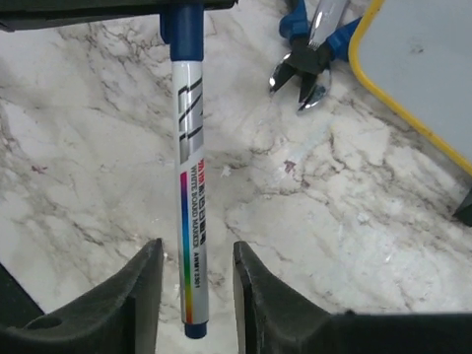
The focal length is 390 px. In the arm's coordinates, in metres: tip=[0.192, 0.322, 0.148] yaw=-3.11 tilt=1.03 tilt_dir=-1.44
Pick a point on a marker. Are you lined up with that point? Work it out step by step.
Marker: at (183, 20)
Going straight down, the gripper lands at: (200, 250)
Offset right in the image ≈ 0.005 m (measured parallel to the ground, though from here the point appears left of the landing spot)
Offset up in the image ≈ 0.068 m
Image right, in the arm's axes = (cos(yaw), sin(yaw)) = (cos(-3.11), sin(-3.11)) = (-1.000, -0.032)
Image up, in the arm's axes = (-sin(yaw), cos(yaw)) = (0.032, -1.000)
Move = offset right × image right + offset up × image up = 0.005 × (-1.000, -0.032) + 0.068 × (0.032, -1.000) = (-0.003, -0.068) m
Goal = tip + move = (0.192, 0.322) + (-0.003, -0.068) = (0.189, 0.254) m
Length of the move = √((-0.003)² + (-0.068)²) = 0.068 m
Lined up (within 0.02 m)? 0.068 ≥ 0.02, so no
